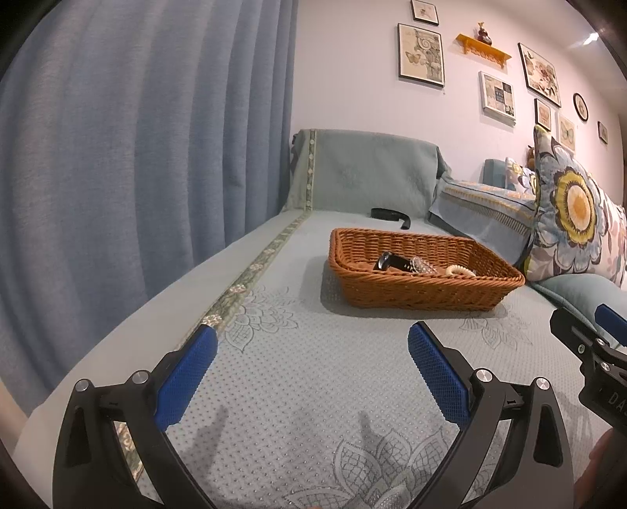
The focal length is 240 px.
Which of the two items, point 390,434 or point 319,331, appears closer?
point 390,434

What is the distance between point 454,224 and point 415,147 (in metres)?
0.516

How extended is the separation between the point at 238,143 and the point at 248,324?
2.067 ft

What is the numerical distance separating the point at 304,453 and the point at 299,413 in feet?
0.114

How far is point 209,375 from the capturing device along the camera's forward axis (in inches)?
7.12

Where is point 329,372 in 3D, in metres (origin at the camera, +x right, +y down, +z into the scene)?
(0.014, 0.100, 0.195)

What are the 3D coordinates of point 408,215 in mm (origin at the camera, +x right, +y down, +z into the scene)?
(481, -218, 1136)

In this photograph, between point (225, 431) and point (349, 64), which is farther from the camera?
point (349, 64)

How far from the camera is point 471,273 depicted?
1.039 ft

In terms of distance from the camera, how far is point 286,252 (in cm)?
49.7

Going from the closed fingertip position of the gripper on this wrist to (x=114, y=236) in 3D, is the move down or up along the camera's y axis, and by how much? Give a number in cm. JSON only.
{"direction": "up", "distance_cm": 7.2}

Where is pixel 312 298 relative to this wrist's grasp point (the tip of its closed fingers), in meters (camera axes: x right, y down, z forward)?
(-0.001, 0.018, 0.190)

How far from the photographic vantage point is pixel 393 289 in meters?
0.269

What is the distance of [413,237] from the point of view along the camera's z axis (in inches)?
16.27

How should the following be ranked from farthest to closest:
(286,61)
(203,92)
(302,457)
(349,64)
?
(349,64), (286,61), (203,92), (302,457)

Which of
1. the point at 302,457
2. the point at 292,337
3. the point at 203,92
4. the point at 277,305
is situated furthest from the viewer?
the point at 203,92

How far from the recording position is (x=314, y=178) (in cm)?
117.7

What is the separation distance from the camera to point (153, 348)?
20.3cm

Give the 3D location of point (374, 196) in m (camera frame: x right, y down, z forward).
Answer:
(0.307, -0.310, 1.151)

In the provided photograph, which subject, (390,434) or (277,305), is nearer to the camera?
(390,434)

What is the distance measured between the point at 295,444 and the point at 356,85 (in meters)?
1.565

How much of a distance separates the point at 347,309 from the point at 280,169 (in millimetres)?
1098

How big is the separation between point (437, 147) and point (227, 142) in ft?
3.622

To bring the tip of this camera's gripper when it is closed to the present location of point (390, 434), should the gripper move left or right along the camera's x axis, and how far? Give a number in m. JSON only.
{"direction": "right", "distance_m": 0.056}

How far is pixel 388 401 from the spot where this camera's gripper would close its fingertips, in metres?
0.105

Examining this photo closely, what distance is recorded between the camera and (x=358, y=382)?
18.4cm

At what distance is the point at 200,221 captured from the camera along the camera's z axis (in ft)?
1.952
